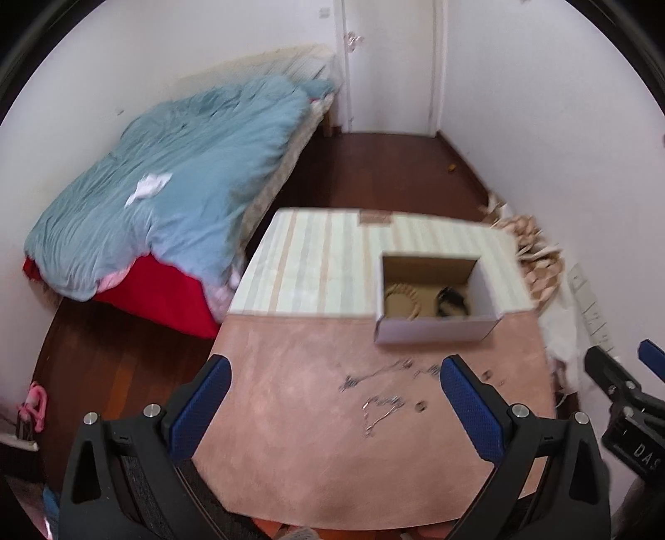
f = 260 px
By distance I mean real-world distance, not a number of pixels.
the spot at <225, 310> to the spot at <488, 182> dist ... 63.4 inches
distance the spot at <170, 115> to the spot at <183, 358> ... 68.8 inches
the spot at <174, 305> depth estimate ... 23.5 inches
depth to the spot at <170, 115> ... 51.9 inches
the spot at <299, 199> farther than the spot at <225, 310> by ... 34.3 inches
